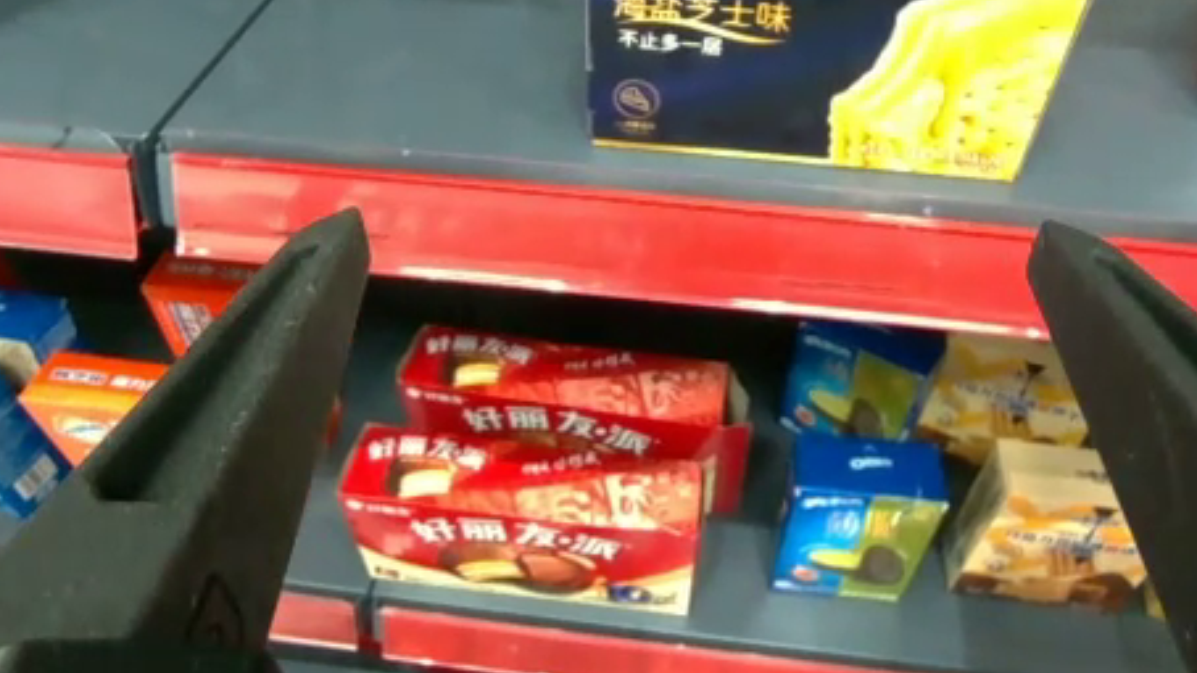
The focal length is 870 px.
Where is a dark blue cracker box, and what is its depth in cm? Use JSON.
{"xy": [868, 484], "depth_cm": 46.9}
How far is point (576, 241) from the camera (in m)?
0.279
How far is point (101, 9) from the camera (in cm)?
35.5
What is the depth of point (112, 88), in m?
0.316
